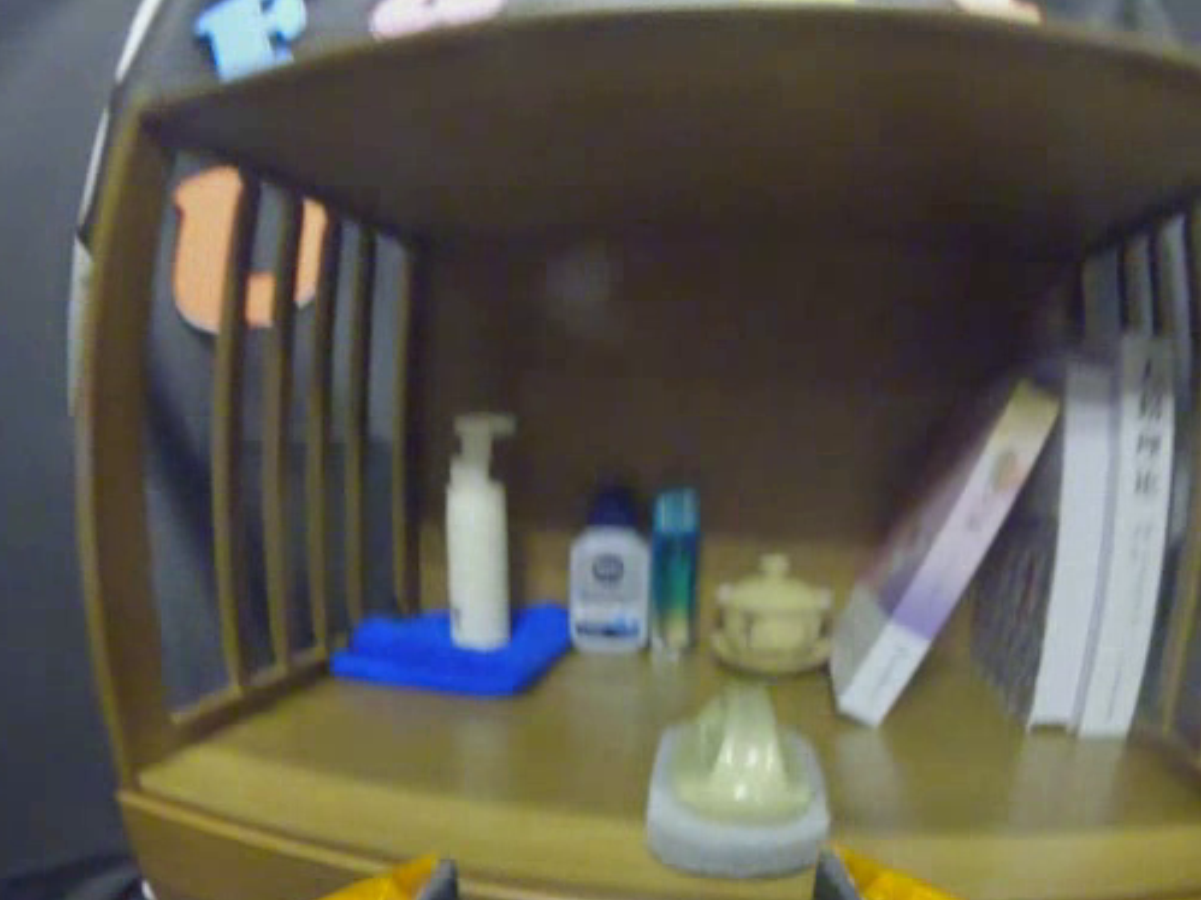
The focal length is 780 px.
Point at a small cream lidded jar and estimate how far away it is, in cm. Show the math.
Position in the image: (773, 617)
Opposite edges: (714, 608), (831, 621)
Size in pixels = √((831 − 714)² + (621 − 608)²) = 118 px
True size ≈ 8.3 cm
Depth = focal length × true size ÷ size in pixels = 780 × 8.3 ÷ 118 = 54.9 cm
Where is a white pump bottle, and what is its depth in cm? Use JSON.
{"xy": [477, 533], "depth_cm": 54.6}
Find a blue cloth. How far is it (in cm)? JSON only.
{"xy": [451, 655], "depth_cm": 49.3}
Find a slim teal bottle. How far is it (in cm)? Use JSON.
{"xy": [675, 569], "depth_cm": 57.7}
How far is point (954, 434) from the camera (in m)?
0.504
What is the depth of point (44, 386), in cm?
82.6
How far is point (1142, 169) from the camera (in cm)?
30.0
